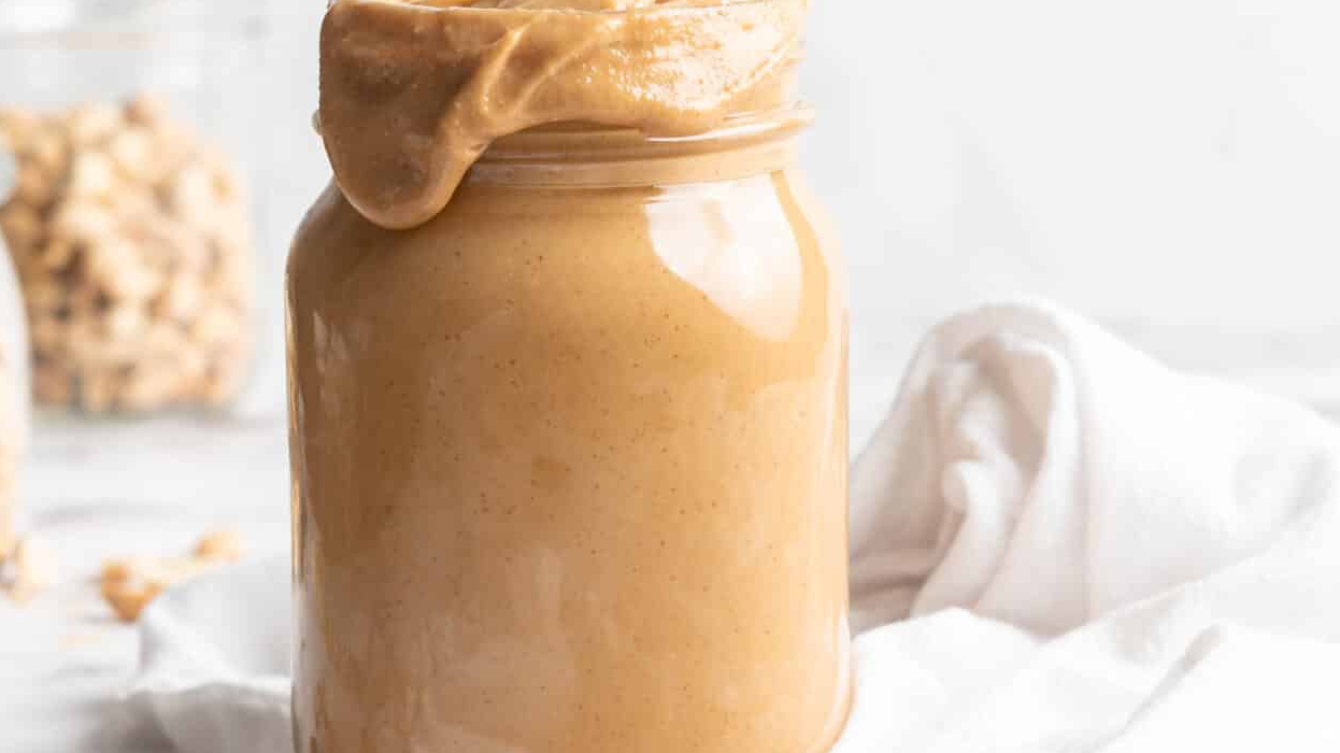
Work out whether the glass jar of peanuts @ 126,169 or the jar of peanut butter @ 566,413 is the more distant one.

In this photo, of the glass jar of peanuts @ 126,169 and the jar of peanut butter @ 566,413, the more distant one is the glass jar of peanuts.

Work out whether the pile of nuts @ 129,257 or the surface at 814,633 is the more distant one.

In this photo, of the pile of nuts @ 129,257 and the surface at 814,633, the more distant one is the pile of nuts @ 129,257.

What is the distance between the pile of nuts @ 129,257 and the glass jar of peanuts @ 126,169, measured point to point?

From the pile of nuts @ 129,257 to the glass jar of peanuts @ 126,169 it is 2.3 cm.

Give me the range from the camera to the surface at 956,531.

Seen from the camera, the surface at 956,531 lies at a depth of 79.4 cm.

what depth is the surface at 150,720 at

From the viewpoint of this photo, the surface at 150,720 is 77.8 cm away.

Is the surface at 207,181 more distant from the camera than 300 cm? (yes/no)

No.

